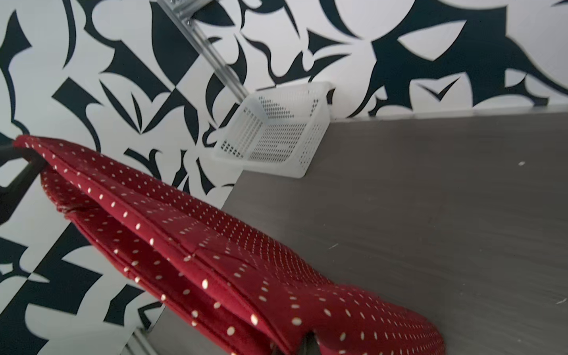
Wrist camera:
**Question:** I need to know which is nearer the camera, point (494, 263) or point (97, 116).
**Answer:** Point (494, 263)

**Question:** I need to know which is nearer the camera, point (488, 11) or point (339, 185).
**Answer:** Point (488, 11)

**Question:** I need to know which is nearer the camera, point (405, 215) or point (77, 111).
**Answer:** Point (405, 215)

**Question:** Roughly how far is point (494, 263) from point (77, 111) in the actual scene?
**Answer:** Approx. 0.874 m

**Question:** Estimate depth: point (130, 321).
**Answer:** Approx. 0.753 m

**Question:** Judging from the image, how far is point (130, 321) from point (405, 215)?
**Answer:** Approx. 0.773 m

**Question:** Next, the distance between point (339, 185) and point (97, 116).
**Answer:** Approx. 0.600 m

